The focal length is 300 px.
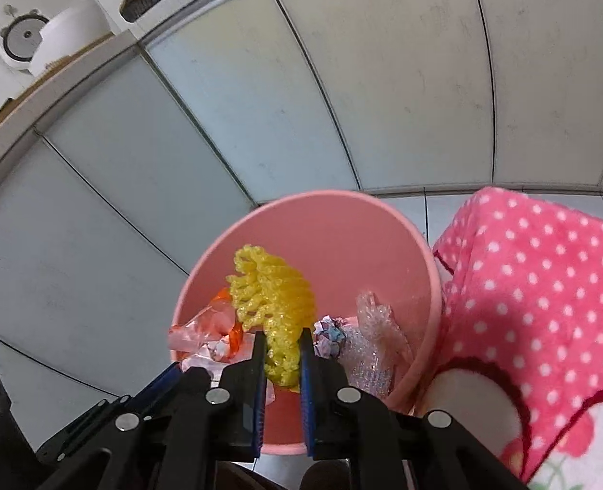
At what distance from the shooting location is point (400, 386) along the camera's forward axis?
0.146 metres

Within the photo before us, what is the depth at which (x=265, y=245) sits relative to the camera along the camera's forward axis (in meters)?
0.308

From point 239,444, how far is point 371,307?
1.008 ft

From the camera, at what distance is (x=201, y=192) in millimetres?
795

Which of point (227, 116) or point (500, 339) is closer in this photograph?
point (500, 339)

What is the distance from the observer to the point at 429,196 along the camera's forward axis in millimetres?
804

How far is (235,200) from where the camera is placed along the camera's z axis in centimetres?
93.6

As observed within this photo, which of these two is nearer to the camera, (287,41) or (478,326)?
(478,326)

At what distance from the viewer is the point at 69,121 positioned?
427 millimetres

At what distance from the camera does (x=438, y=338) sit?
0.161m

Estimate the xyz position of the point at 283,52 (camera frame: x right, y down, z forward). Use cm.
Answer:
(-3.1, -42.8, 55.7)

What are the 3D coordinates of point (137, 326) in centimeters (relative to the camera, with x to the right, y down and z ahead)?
(-37.1, 18.3, 58.1)

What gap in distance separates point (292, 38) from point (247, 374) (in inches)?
25.66

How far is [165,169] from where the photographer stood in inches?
26.54

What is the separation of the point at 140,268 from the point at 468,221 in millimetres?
636

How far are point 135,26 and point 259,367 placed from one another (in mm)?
817
